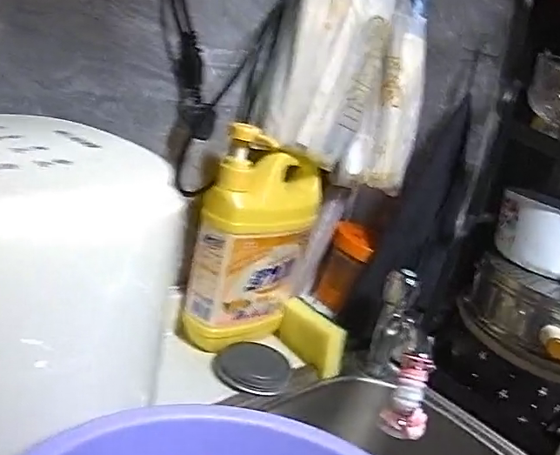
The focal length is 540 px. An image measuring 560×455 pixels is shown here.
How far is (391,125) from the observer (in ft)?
2.084

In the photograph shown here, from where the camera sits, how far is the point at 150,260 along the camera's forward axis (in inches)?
9.50

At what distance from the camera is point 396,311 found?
0.601 meters

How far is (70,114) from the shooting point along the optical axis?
42.5 centimetres

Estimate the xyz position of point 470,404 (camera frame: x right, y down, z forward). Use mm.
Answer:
(235, 196, 588)

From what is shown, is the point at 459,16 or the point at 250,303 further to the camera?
the point at 459,16

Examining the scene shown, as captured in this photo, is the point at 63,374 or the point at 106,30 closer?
the point at 63,374

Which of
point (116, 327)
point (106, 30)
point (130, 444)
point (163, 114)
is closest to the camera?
point (130, 444)

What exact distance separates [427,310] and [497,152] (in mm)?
224

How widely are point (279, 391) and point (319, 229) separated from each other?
0.751 ft

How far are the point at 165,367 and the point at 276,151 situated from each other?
25.3 centimetres

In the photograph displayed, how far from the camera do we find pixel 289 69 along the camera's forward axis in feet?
1.750

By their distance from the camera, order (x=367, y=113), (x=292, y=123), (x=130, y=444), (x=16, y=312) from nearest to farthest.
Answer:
(x=16, y=312), (x=130, y=444), (x=292, y=123), (x=367, y=113)

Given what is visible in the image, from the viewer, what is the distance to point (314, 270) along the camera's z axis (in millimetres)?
698

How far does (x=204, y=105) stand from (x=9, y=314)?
0.339 m

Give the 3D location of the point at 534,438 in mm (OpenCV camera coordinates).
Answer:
(316, 227, 553)

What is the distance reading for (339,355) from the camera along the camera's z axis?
58.4 centimetres

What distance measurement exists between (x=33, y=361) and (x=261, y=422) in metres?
0.107

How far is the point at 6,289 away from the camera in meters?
0.181

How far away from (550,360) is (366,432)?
0.227 m

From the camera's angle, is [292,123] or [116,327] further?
[292,123]

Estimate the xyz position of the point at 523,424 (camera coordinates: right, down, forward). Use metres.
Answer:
(0.306, 0.216, 0.569)

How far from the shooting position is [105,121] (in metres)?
0.455
